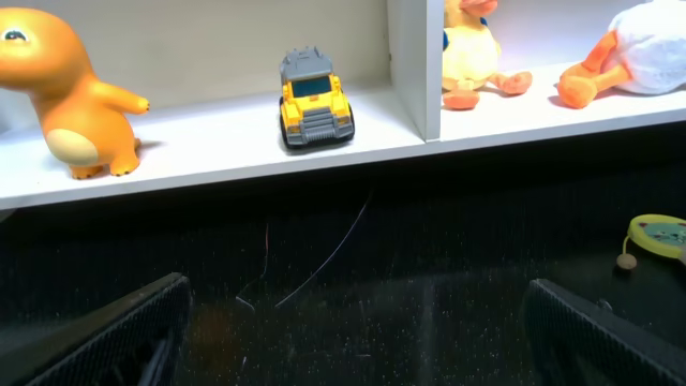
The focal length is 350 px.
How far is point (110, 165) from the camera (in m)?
0.312
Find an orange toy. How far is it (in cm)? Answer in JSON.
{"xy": [81, 105], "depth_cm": 28.3}
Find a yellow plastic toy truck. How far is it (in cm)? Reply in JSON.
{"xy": [317, 119], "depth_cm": 28.4}
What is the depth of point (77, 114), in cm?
28.2
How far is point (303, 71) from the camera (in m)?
0.283
